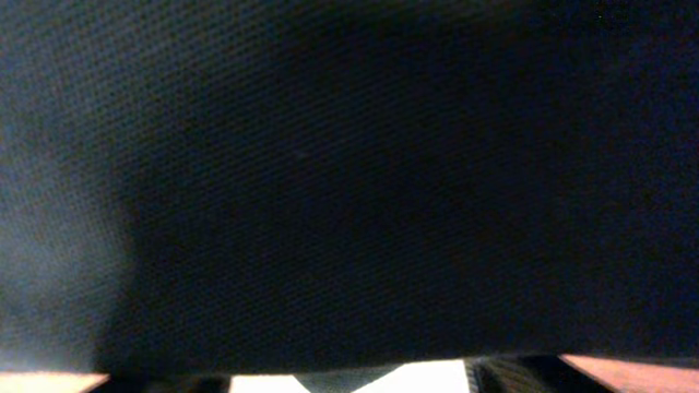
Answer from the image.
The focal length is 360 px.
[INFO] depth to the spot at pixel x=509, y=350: 6.8 centimetres.
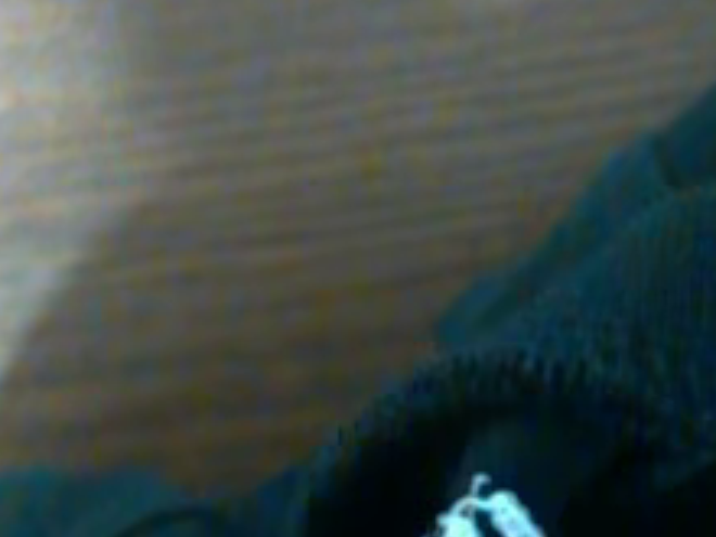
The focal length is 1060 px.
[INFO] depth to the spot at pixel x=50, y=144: 24.8 centimetres.
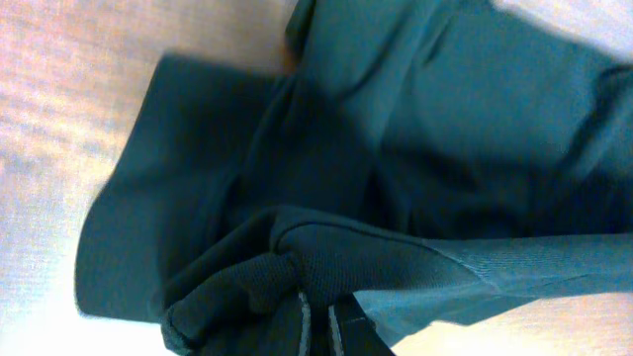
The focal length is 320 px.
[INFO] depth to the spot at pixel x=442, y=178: 24.5 centimetres.
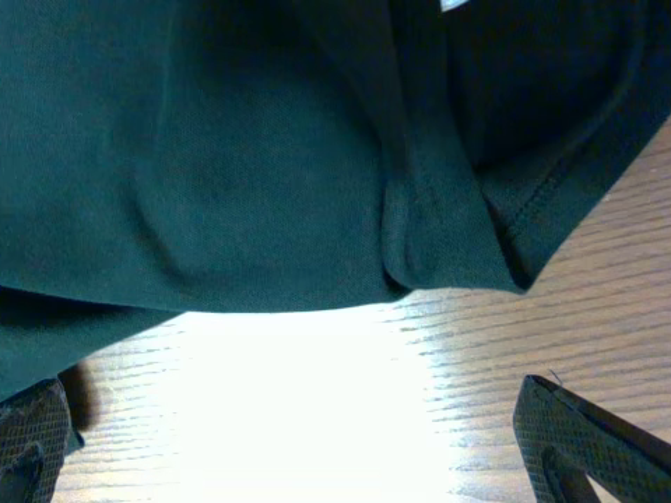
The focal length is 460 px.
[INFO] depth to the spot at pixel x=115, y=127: 15.6 centimetres.
